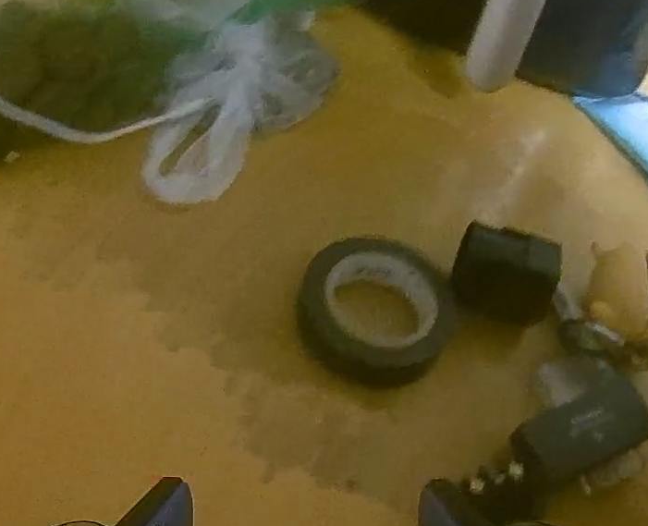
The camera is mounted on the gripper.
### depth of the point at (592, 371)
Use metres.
Roughly 0.32 m from the viewpoint.

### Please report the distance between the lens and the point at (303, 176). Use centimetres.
Approximately 37 cm.

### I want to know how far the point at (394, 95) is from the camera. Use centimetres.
44 cm, roughly.

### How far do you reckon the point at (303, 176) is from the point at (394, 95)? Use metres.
My estimate is 0.11 m.

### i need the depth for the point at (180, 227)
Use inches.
I'd estimate 13 in.

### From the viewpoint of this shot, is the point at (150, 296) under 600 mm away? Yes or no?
yes

